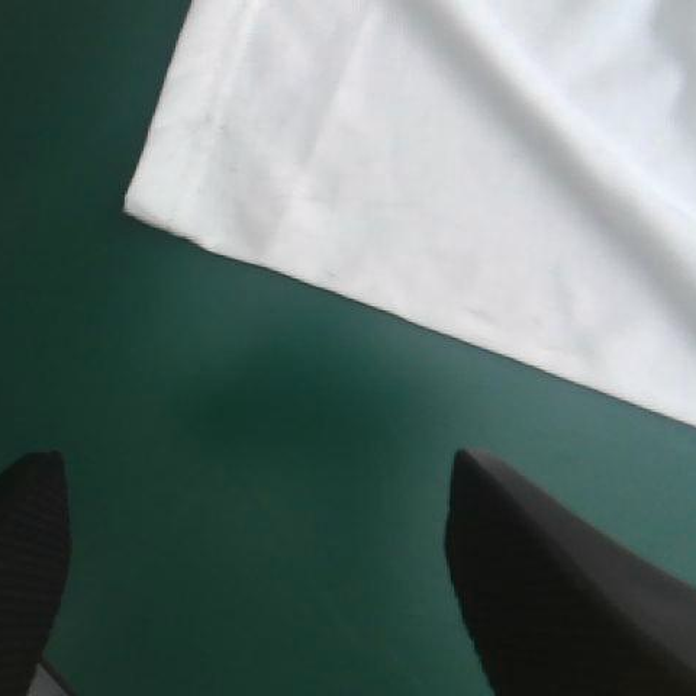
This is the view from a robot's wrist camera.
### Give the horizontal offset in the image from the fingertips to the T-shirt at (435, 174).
Just about 5.9 centimetres to the right.

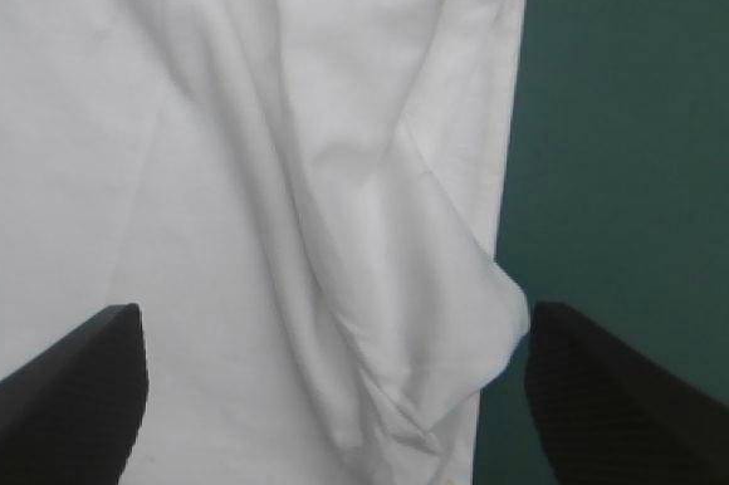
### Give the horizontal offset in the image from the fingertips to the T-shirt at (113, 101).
Just about 8.9 centimetres to the left.

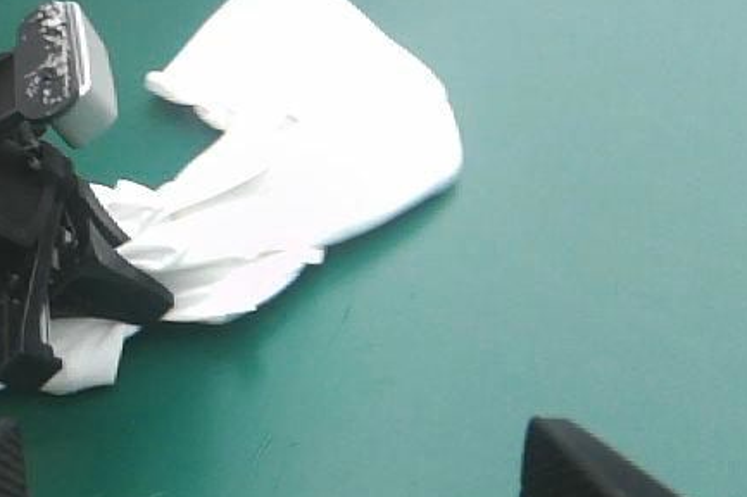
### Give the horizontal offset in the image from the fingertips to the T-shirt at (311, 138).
Just about 3.0 centimetres to the right.

